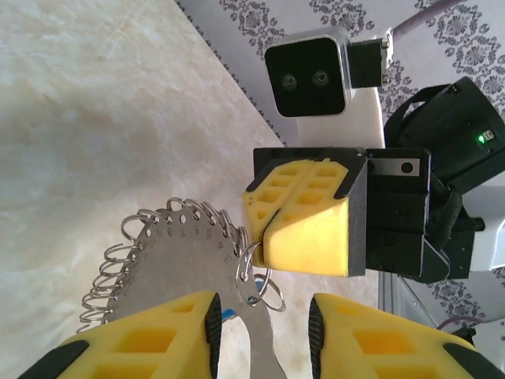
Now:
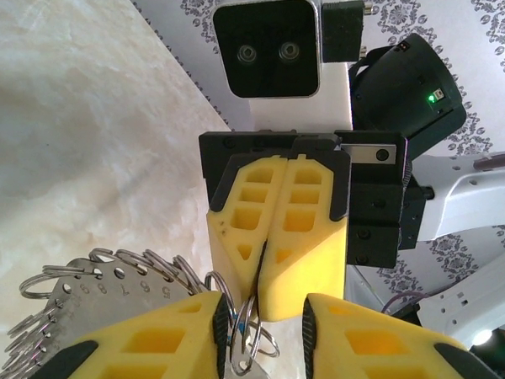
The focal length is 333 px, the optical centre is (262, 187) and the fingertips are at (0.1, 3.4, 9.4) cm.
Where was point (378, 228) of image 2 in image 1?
[401, 235]
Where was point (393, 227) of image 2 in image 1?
[416, 235]
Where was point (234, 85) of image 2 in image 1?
[280, 106]
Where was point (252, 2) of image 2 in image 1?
[291, 42]
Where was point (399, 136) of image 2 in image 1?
[422, 151]
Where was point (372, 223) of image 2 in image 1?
[396, 230]
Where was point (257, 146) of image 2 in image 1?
[296, 156]
